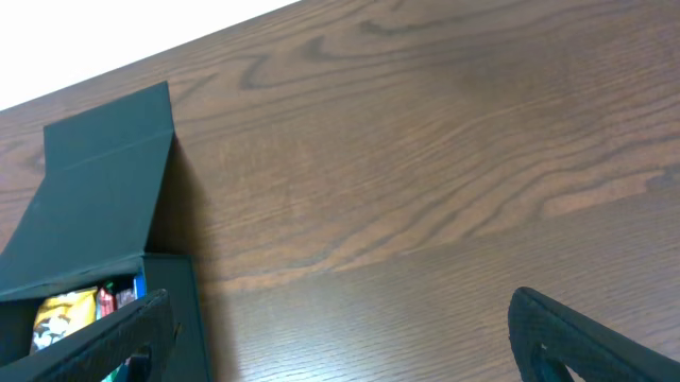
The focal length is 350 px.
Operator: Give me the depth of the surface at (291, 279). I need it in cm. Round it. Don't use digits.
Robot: Thirty-eight centimetres
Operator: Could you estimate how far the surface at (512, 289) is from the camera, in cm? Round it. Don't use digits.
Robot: Thirty-four centimetres
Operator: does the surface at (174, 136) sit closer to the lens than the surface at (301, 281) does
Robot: No
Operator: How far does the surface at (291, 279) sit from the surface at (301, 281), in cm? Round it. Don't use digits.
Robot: One centimetre
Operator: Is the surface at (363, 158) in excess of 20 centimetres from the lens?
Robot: Yes
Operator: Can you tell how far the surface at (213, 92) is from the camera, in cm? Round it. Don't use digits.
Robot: Forty-five centimetres
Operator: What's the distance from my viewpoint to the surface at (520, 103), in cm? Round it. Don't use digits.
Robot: Thirty-seven centimetres
